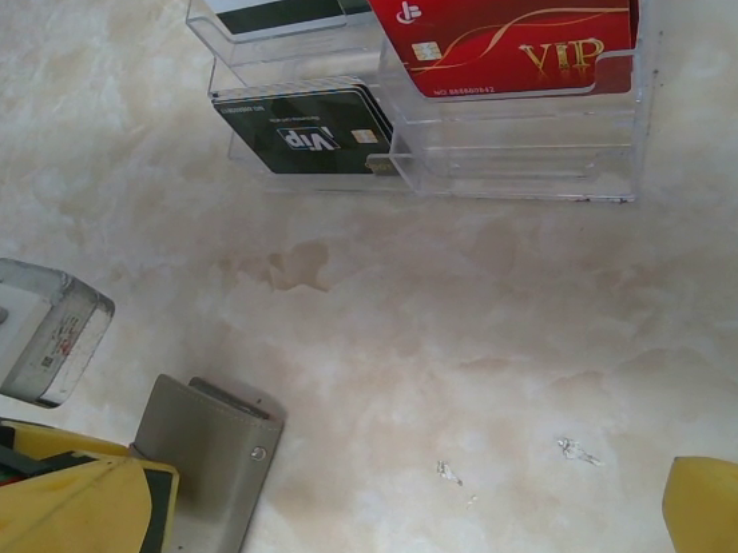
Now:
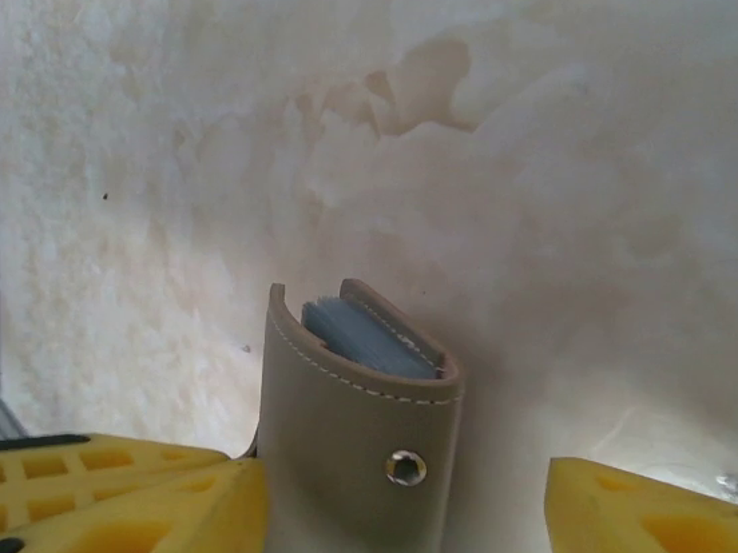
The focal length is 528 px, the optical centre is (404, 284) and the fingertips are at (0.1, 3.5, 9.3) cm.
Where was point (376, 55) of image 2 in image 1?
[276, 245]
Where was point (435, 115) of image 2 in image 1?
[307, 281]
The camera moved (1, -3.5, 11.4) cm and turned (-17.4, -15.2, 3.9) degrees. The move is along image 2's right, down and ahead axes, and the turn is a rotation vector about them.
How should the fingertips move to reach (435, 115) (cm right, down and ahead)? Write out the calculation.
Same point in image 1: (307, 281)
Lens distortion: small
Corrected for the turn = (307, 281) rotated by (17.4, 15.2, -3.9) degrees = (442, 118)
Shift in x = 442 - 435 = 7 px, too small to triangulate
Estimated depth ~ 14.9 cm
Right of the camera = (x - centre x) * depth / focal length = (435 - 404) * 14.9 / 528 = 0.9 cm
Down from the camera = (y - centre y) * depth / focal length = (115 - 284) * 14.9 / 528 = -4.8 cm
Offset = (right, down, depth) - fingertips = (0.9, -4.8, 14.9) - (0.1, 3.5, 9.3) = (0.8, -8.3, 5.6) cm
Between the fingers? no
